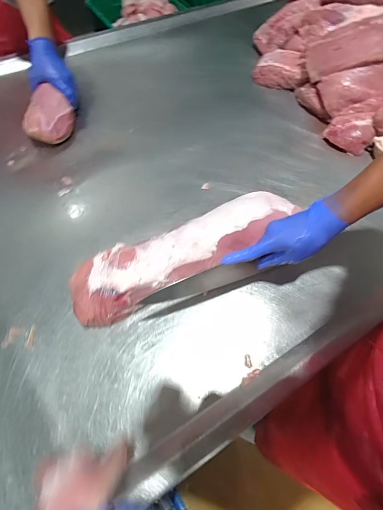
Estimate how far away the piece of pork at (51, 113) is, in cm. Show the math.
Edge pixels: (48, 83), (48, 144)
Actual size ≈ 15.3 cm
Size in the image = 144 − 83 = 61 px
Focal length ≈ 290 px
Depth = focal length × actual size / size in the image = 290 × 15.3 / 61 = 72.7 cm
